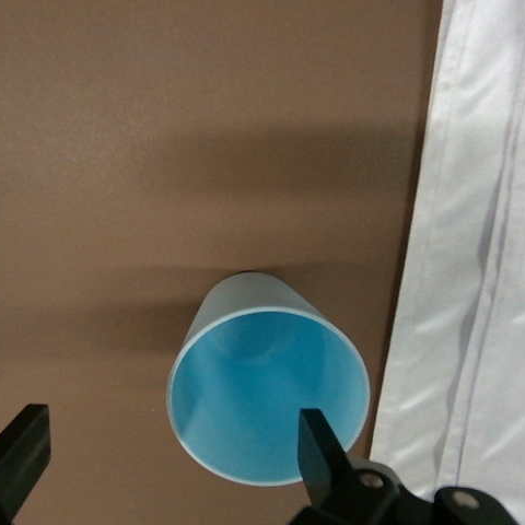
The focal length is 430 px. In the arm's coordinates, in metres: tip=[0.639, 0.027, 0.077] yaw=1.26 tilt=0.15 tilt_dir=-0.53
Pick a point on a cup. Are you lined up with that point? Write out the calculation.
Cup: pixel (269, 394)
Where the gripper would land: (175, 424)
Error right in the image ≈ 0.043 m
Error up in the image ≈ -0.016 m (measured in the arm's xy plane; from this camera angle, the point appears above the landing spot)
Image right, in the arm's axes = (cos(yaw), sin(yaw)) = (cos(1.26), sin(1.26)) = (0.306, 0.952)
Image up, in the arm's axes = (-sin(yaw), cos(yaw)) = (-0.952, 0.306)
Move = error right × image right + error up × image up = 0.043 × (0.306, 0.952) + (-0.016) × (-0.952, 0.306) = (0.028, 0.036) m
Goal = tip + move = (0.639, 0.027) + (0.028, 0.036) = (0.667, 0.063) m
Distance to move = √(0.028² + 0.036²) = 0.046 m
Lined up (within 0.02 m)? 0.046 ≥ 0.02, so no
